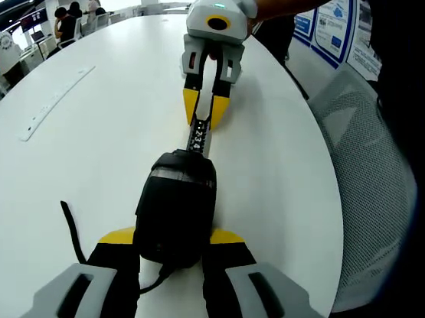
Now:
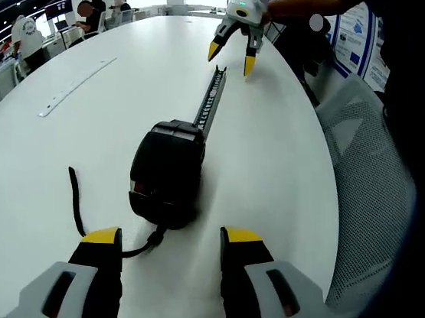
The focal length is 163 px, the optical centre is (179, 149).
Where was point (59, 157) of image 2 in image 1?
[47, 187]
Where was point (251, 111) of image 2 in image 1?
[244, 112]
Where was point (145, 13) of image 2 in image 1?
[120, 15]
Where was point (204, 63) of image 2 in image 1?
hidden
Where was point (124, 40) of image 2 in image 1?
[101, 45]
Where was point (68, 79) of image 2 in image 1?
[47, 94]
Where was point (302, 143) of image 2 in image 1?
[300, 141]
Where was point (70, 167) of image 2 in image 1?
[61, 202]
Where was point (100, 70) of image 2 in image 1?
[79, 82]
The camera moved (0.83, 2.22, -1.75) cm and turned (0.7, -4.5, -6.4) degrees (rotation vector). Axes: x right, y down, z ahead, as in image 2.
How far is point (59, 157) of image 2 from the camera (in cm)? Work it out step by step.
Match in image 1: (47, 187)
Lens distortion: too large to triangulate
Depth ~ 20.1 cm
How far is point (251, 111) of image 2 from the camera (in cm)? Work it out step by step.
Match in image 1: (244, 112)
Lens distortion: too large to triangulate
Depth ~ 26.1 cm
